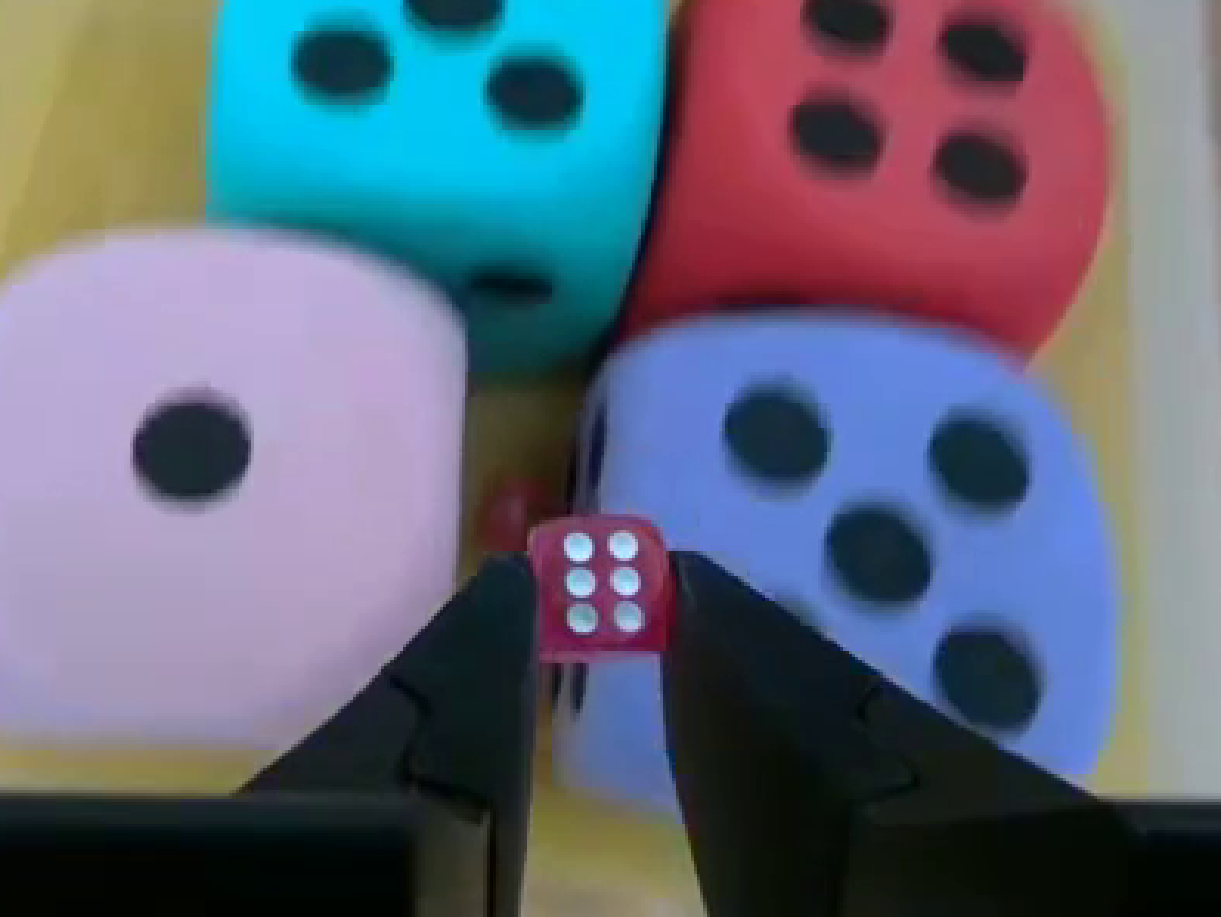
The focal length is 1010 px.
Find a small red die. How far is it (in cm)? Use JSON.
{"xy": [602, 565], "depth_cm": 10.1}
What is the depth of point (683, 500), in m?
0.151
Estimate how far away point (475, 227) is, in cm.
17.0
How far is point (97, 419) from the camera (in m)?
0.146
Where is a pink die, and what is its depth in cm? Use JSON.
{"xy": [187, 491], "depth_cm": 14.4}
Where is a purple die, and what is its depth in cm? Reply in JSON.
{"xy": [844, 450], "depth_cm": 15.5}
